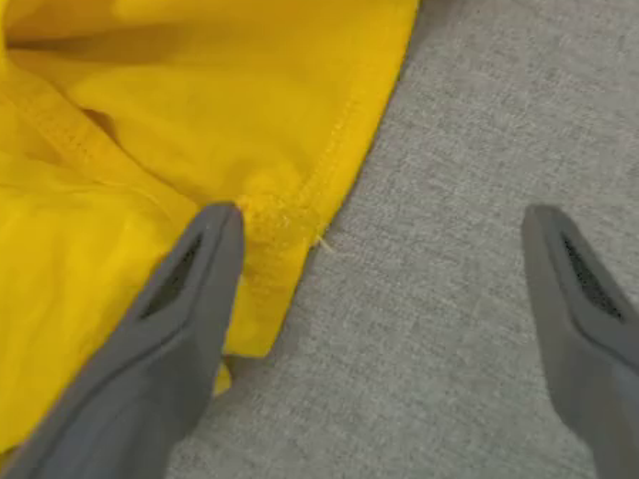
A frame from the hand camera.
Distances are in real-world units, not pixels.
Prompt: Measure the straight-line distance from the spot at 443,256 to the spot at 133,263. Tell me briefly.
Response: About 6.9 centimetres.

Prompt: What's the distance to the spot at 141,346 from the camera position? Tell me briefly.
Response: Maybe 8.2 centimetres.

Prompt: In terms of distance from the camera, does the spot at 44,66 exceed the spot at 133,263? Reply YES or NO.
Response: YES

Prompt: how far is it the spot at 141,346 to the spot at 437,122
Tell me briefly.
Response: Estimated: 11.2 centimetres.

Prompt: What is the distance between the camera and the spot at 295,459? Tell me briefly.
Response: 16.0 centimetres.

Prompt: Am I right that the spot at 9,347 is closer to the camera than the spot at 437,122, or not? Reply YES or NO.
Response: YES

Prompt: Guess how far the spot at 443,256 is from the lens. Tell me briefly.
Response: Depth: 16.4 centimetres.

